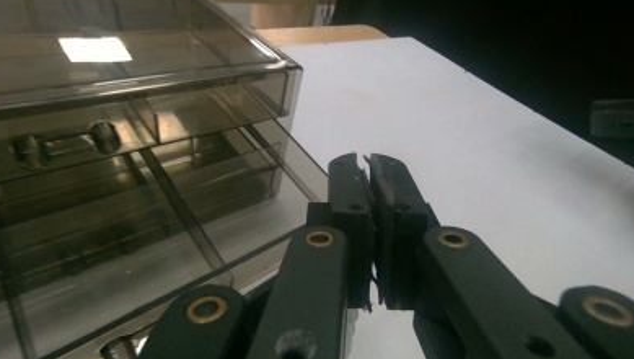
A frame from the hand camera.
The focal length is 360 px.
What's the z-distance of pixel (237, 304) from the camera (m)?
0.060 meters
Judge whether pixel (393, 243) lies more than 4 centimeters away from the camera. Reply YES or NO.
YES
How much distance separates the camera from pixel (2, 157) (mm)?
134 millimeters
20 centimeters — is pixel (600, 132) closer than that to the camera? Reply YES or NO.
NO
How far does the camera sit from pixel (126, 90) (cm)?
14.9 centimeters
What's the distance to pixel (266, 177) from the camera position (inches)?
9.8 inches
